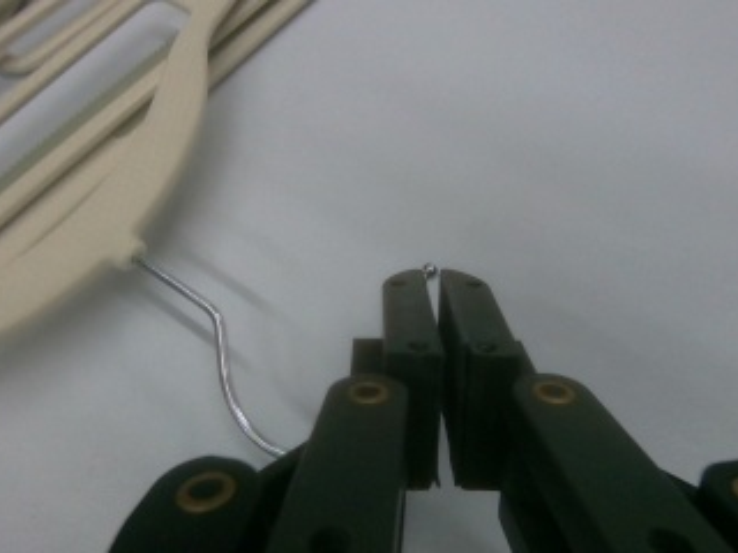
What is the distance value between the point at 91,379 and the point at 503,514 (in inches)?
4.20

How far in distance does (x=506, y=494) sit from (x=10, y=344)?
11.6 centimetres

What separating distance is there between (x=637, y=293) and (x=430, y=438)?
0.08 m

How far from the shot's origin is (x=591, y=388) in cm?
11.9

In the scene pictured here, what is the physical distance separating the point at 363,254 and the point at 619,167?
8.0cm

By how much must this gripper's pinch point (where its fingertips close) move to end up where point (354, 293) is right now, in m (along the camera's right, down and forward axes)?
(-0.016, -0.002, 0.023)

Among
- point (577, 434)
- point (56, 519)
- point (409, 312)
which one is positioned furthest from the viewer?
point (56, 519)

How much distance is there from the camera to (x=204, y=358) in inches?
5.13

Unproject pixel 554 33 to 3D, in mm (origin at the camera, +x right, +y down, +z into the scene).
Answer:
(64, -84, 170)

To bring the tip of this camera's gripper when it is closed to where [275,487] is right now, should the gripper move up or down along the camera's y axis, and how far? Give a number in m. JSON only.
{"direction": "down", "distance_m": 0.019}

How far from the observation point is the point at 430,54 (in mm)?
169

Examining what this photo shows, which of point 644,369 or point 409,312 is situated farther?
point 644,369

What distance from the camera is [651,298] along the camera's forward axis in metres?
0.13

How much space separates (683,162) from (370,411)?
0.433ft

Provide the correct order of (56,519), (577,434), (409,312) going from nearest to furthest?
(577,434) < (409,312) < (56,519)

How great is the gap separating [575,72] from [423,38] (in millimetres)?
53

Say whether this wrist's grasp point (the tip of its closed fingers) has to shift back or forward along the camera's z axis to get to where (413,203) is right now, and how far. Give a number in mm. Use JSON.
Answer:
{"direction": "forward", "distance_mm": 33}

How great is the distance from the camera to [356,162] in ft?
0.50

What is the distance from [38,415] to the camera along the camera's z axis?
12.7 centimetres

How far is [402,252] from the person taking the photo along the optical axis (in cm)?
13.9

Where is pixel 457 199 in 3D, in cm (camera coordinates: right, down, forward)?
(2.6, -2.2, 14.5)

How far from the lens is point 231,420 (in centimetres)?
11.8

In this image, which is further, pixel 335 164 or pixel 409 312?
pixel 335 164

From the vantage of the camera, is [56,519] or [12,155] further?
[12,155]

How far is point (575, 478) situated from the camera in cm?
5.3

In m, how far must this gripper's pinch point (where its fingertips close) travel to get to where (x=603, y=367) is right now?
0.05

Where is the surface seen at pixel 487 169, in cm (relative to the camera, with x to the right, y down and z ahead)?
(3.5, -3.2, 14.8)
